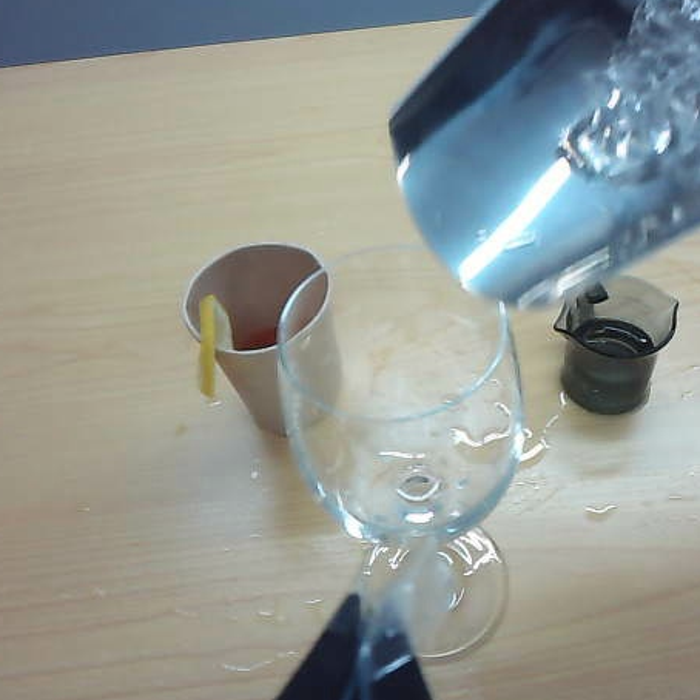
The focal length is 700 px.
Input: Can you tell me the distance from the gripper's fingers to the beige paper cup seen at [253, 279]? No need to be exact.
Output: ~310 mm
